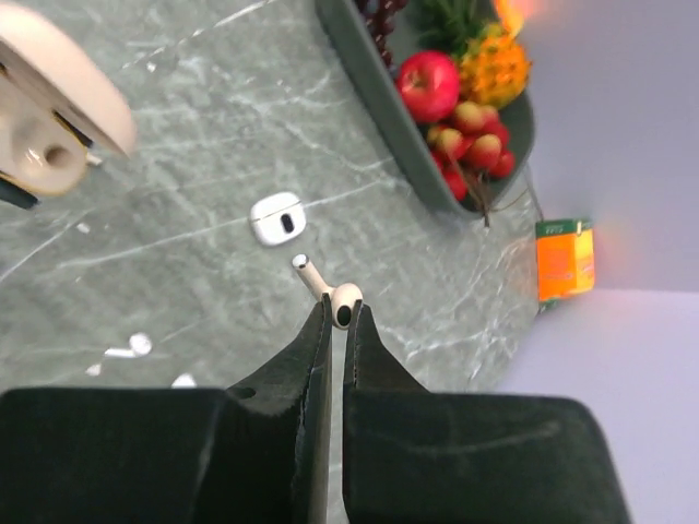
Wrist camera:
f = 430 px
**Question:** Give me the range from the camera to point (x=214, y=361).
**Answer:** About 38.0 cm.

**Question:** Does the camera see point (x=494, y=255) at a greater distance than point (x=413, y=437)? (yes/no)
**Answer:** yes

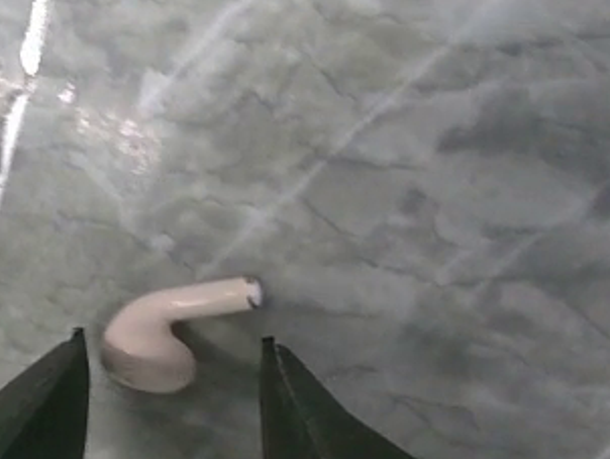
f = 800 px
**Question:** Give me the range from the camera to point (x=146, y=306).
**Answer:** About 14.8 cm.

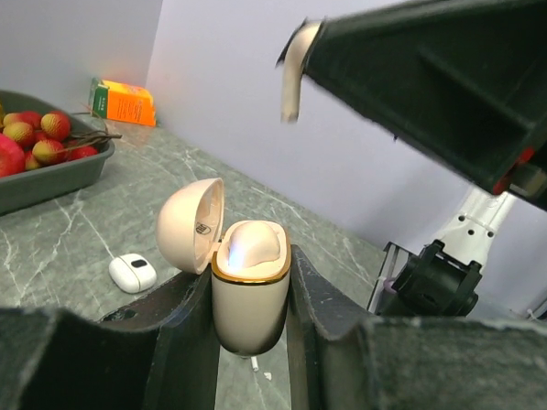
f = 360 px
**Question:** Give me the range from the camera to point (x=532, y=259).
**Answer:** About 66.5 cm.

